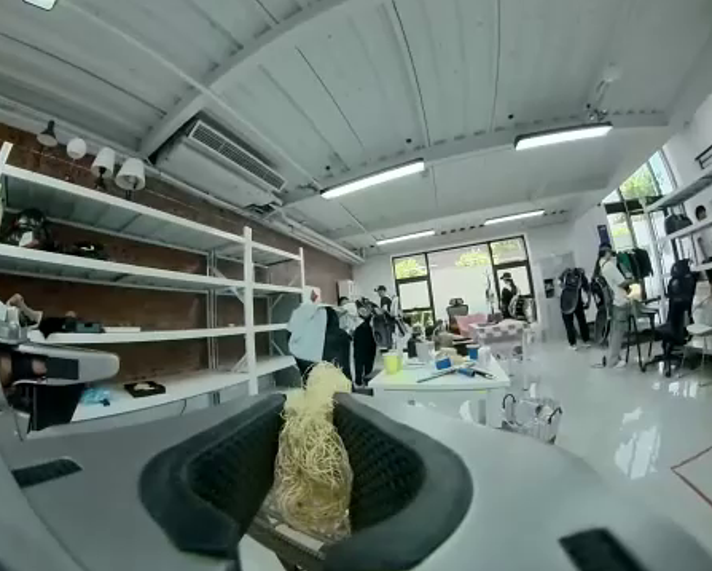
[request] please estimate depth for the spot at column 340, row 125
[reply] roughly 2.1 meters
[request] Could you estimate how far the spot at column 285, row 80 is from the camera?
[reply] roughly 1.5 meters
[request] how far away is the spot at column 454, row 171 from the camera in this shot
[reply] roughly 3.2 meters
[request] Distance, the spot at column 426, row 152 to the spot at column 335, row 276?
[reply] roughly 3.5 meters
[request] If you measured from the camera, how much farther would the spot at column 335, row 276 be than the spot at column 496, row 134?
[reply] roughly 3.2 meters
